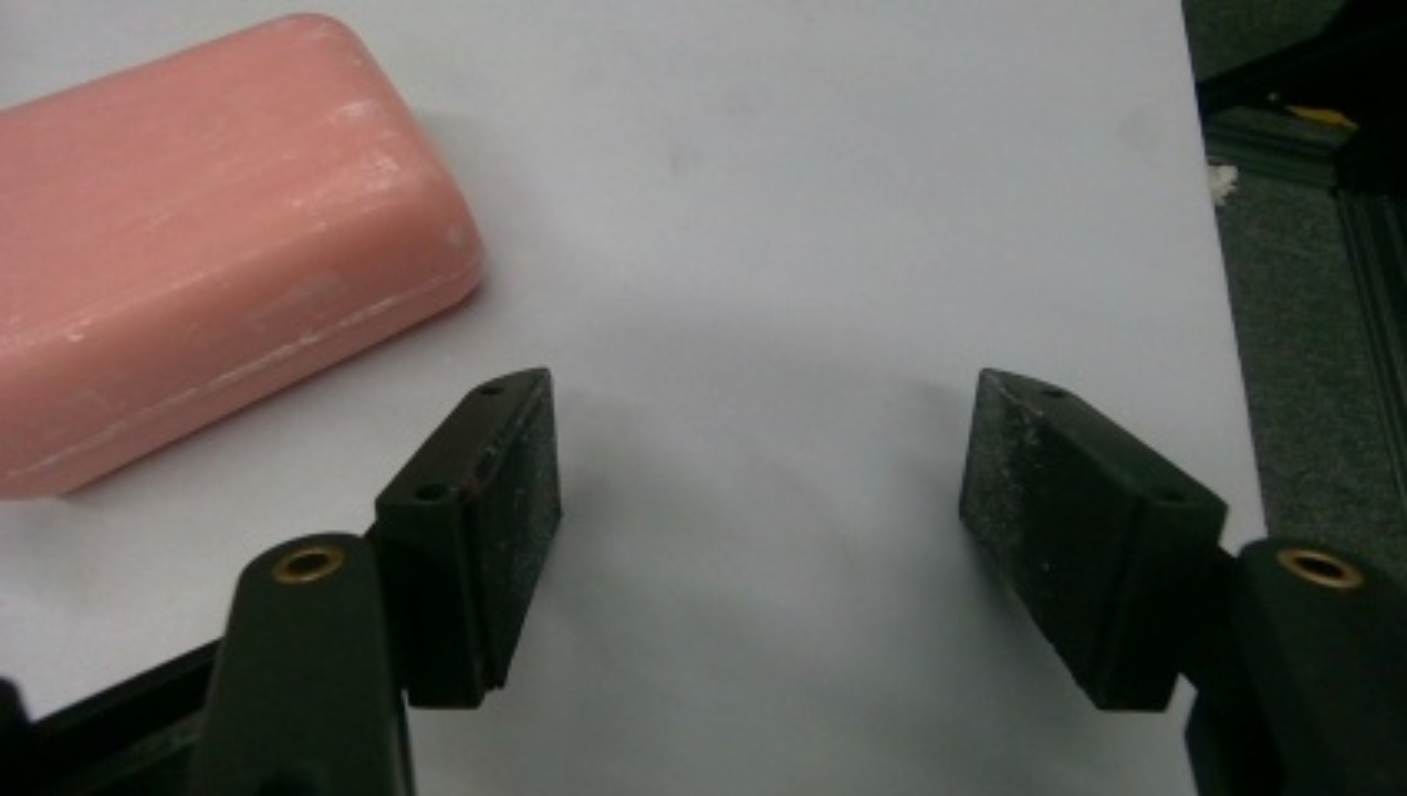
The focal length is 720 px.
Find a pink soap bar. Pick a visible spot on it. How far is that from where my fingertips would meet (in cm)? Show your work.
Where the fingertips would meet: pixel (759, 439), depth: about 11.2 cm
Pink soap bar: pixel (237, 223), depth: about 9.9 cm
Ahead = object depth - fingertip depth = 9.9 - 11.2 = -1.3 cm
Right of the fingertips: about -7.3 cm
Down from the fingertips: about -3.1 cm
Distance = sqrt(ahead^2 + right^2 + down^2) = sqrt((-1.3)^2 + (-7.3)^2 + (-3.1)^2) = 8.0 cm
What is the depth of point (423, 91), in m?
0.150
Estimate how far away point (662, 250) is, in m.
0.133
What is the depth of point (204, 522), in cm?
11.0
